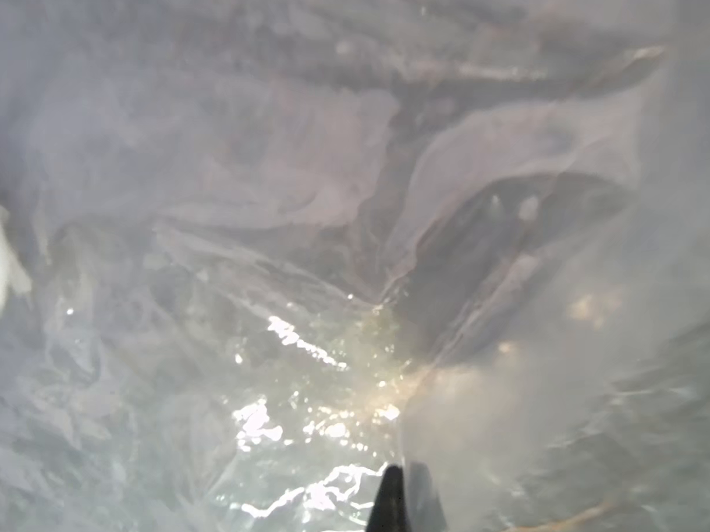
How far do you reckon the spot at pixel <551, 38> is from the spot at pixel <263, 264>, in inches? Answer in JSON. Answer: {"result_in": 3.5}
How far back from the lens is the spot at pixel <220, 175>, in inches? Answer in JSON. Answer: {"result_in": 4.4}
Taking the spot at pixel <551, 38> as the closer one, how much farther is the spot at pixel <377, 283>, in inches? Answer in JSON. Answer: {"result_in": 1.1}
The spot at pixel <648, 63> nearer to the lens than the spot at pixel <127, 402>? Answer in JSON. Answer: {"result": true}
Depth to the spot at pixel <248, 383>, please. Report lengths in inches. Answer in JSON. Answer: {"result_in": 5.2}
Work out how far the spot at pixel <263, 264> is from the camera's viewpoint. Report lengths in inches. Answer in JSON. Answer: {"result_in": 4.5}
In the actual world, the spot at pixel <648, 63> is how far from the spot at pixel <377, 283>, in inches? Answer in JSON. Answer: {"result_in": 3.1}
